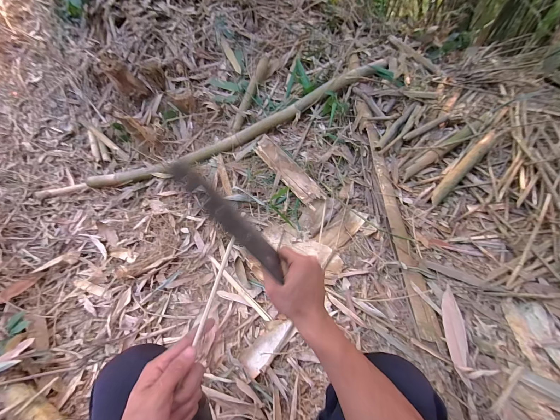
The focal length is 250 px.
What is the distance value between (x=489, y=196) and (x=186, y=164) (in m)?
1.319

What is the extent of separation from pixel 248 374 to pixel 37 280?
101.6 centimetres

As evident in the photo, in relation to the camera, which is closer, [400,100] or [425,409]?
[425,409]

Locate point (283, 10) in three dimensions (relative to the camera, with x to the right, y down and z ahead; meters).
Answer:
(0.025, -1.508, 1.877)

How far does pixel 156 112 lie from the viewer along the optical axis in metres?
1.441

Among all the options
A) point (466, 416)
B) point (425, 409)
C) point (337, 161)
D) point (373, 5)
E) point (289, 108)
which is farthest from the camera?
point (373, 5)

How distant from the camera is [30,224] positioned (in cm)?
125.9

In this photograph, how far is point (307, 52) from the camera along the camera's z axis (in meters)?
1.589

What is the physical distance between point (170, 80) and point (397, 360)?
5.678 ft

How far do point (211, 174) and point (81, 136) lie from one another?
1.059 meters

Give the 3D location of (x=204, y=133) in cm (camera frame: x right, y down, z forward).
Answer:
(-42.9, -43.5, 141.9)

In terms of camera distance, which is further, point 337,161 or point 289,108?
point 289,108

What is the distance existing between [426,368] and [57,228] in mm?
1646

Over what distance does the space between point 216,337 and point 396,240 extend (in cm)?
69.1

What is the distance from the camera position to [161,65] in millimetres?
1450

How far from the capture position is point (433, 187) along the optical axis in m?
0.976

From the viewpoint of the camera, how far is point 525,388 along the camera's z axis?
59.7 centimetres

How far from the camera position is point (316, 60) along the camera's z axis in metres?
1.594

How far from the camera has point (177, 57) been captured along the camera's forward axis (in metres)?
1.579

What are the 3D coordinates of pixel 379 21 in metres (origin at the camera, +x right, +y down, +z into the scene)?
(0.706, -1.336, 1.765)

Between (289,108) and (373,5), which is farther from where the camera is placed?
(373,5)

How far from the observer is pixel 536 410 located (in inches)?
22.02

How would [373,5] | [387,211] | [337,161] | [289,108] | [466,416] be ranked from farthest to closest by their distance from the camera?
1. [373,5]
2. [289,108]
3. [337,161]
4. [387,211]
5. [466,416]
